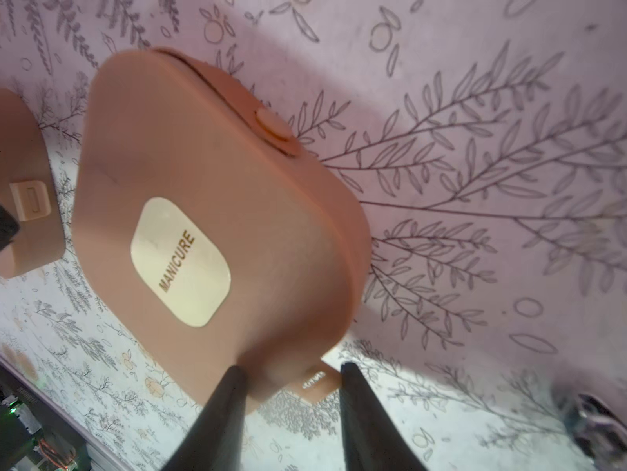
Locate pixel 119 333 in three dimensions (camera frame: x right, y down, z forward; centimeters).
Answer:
(-13.7, 6.4, 17.5)

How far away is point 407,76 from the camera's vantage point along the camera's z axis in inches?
2.91

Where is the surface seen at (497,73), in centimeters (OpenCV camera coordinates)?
(4.4, -3.7, 6.8)

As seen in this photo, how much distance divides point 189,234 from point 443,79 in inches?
3.31

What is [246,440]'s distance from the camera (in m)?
0.157

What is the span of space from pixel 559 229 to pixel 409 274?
0.038 m

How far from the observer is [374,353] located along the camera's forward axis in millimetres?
106

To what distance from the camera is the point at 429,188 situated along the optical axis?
0.081m

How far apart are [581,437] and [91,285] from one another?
18.5 cm

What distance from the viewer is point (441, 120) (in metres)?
0.075

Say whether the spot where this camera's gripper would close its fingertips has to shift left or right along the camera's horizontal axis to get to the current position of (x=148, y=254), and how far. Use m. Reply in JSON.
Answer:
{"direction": "left", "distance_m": 0.054}

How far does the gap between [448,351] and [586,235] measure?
49 mm

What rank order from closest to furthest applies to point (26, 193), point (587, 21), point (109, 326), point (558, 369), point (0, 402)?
point (587, 21) → point (558, 369) → point (26, 193) → point (109, 326) → point (0, 402)

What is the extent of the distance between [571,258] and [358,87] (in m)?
0.071

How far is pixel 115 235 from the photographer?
0.099 metres

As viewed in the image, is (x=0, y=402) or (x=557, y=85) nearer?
(x=557, y=85)

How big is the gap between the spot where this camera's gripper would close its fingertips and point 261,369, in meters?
0.014

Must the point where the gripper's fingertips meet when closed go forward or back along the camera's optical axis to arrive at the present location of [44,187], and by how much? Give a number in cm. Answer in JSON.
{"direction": "forward", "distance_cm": 4.8}

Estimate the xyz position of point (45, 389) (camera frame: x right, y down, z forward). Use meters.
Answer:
(-0.303, 0.161, 0.273)

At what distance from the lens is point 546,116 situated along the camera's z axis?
6.8 cm

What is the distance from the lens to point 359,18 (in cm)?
7.3

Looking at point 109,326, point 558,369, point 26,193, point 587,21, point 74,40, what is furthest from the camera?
point 109,326

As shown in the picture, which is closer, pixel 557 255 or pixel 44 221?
pixel 557 255

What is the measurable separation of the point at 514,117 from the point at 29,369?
18.05 inches

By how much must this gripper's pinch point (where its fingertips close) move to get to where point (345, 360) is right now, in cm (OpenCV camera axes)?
(2.0, -0.1, 1.7)

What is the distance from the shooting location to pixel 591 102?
0.065m
